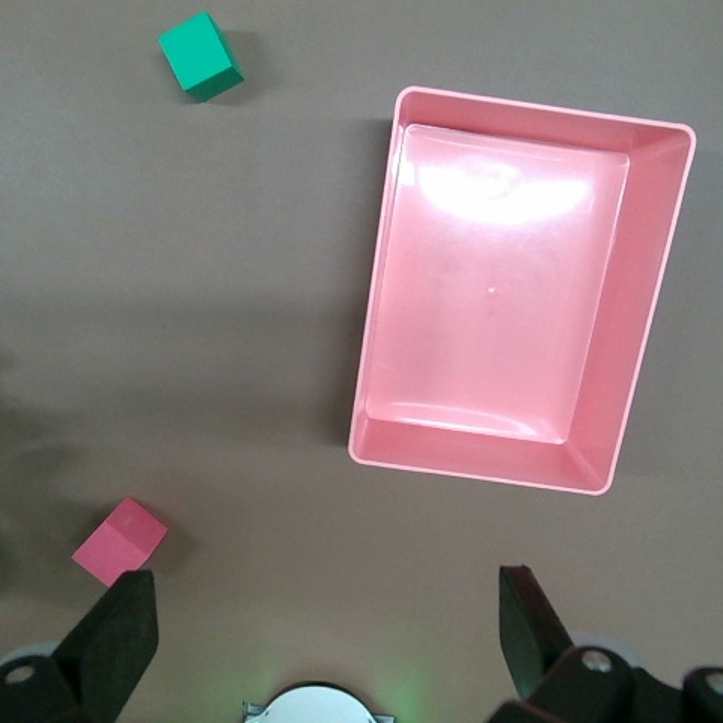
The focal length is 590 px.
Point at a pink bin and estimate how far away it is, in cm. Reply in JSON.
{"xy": [529, 219], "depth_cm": 57.2}
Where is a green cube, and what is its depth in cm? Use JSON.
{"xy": [198, 51], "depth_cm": 50.3}
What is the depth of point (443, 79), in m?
0.548
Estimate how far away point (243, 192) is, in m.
0.578
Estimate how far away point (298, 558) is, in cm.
66.9
